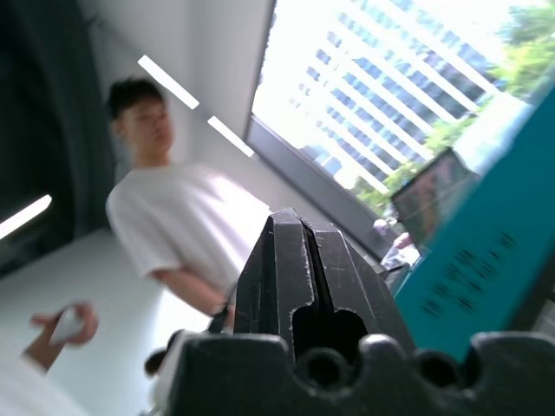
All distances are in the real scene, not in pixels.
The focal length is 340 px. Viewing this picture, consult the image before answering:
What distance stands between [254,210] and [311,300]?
44.93 inches

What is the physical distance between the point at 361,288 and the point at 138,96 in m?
1.079

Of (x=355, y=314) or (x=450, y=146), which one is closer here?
(x=355, y=314)

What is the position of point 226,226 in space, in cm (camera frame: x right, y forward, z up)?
(-15.0, 108.4, -6.1)

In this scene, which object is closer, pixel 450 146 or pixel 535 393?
pixel 535 393

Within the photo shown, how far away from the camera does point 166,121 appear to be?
1061mm

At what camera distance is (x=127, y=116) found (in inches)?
39.59

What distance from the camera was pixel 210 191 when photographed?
3.677 feet

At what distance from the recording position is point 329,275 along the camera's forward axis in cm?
7.0

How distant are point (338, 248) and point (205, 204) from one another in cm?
101.6

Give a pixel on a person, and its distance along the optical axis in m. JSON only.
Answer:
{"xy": [186, 229], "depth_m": 1.027}

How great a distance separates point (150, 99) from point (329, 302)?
3.534ft

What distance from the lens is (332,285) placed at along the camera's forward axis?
0.068m

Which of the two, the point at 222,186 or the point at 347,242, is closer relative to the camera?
the point at 347,242

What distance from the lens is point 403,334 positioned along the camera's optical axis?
64 mm

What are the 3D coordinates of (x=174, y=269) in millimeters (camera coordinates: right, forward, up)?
(-285, 978, -177)

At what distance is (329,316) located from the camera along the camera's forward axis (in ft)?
0.213

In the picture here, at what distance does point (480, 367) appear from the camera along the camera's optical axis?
5.5cm
